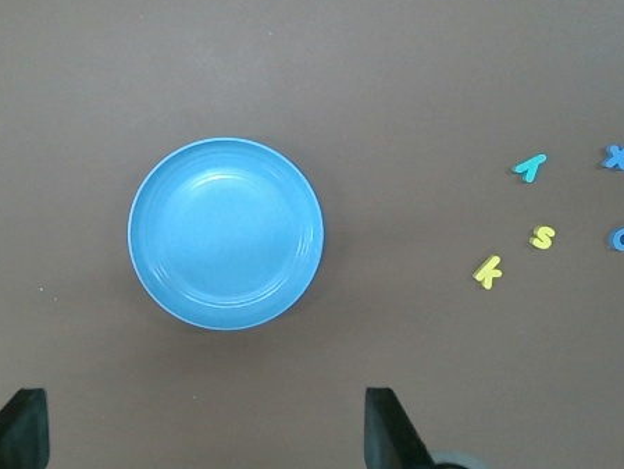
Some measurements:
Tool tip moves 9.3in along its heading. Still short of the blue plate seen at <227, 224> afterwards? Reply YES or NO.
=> YES
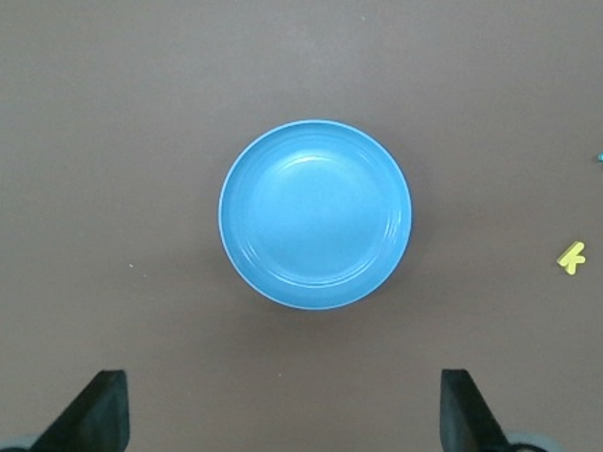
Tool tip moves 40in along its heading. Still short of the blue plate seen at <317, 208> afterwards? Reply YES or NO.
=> NO
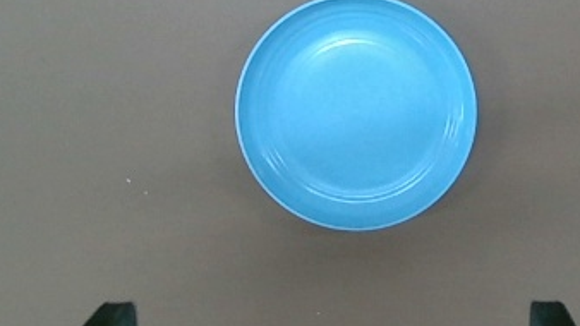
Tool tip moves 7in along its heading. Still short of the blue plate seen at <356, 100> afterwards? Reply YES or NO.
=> YES
